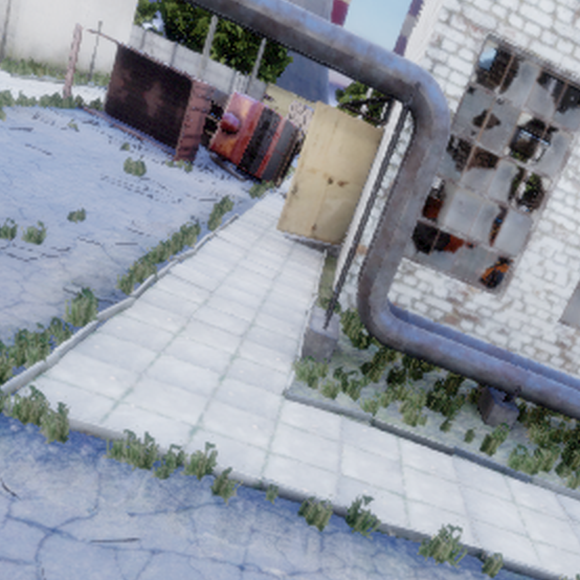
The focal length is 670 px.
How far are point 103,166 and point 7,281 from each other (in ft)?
40.4

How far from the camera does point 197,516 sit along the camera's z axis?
709cm

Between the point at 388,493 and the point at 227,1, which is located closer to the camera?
the point at 388,493

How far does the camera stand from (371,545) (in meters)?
7.51

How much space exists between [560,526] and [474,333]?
26.0ft

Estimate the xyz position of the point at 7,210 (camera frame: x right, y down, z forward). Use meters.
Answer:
(-5.52, -1.35, 15.30)

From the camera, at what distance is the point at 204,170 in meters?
30.4

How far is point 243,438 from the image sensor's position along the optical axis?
358 inches

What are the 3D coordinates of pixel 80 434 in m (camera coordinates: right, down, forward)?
(-2.35, 1.71, 7.97)

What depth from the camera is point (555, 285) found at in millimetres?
16579

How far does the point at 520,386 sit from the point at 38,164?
14250 mm

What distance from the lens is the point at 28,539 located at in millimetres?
6033

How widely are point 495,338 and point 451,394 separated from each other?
505 cm

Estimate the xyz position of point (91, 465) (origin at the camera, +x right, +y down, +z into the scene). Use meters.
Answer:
(-2.11, 1.94, 7.42)

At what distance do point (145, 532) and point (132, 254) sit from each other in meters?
9.59

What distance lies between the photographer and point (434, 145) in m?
11.9

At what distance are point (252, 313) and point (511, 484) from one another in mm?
6568

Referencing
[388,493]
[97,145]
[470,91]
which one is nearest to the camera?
[388,493]

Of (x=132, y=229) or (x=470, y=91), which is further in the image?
(x=470, y=91)

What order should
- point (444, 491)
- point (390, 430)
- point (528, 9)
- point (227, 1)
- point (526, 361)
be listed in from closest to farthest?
point (444, 491)
point (390, 430)
point (227, 1)
point (526, 361)
point (528, 9)

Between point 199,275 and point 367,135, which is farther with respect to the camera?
point 367,135

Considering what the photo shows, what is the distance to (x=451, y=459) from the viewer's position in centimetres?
1070

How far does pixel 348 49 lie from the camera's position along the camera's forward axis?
38.7ft
